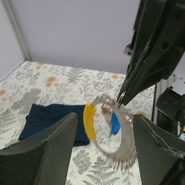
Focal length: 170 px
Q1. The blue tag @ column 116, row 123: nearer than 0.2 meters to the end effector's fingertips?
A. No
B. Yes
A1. B. Yes

